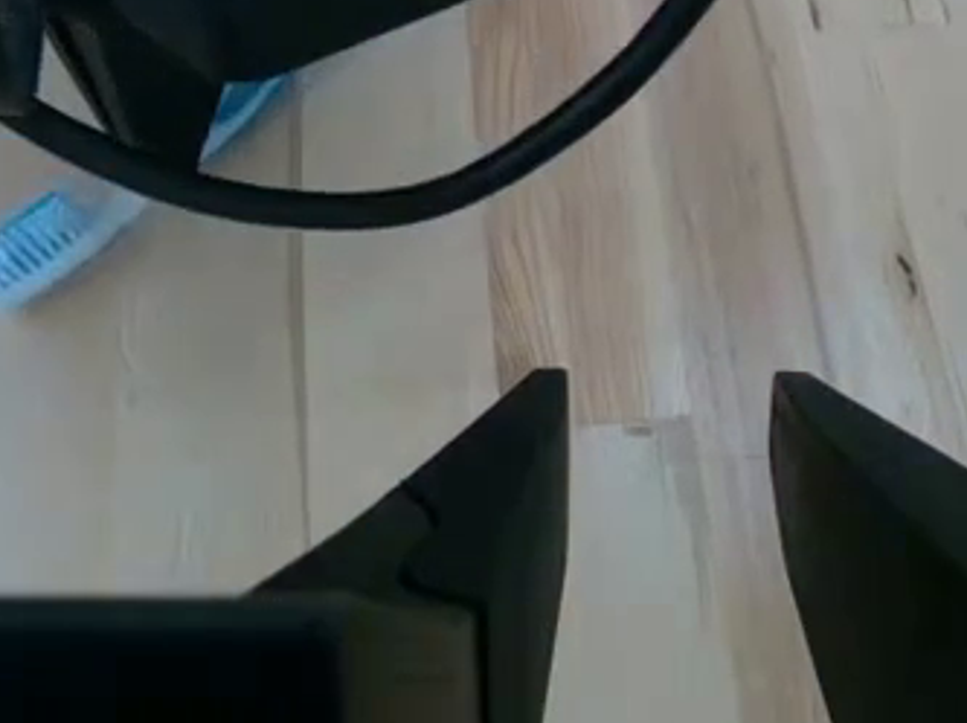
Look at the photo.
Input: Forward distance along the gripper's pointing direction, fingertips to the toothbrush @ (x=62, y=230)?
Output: 0.104 metres
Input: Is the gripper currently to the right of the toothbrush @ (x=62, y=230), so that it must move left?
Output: yes
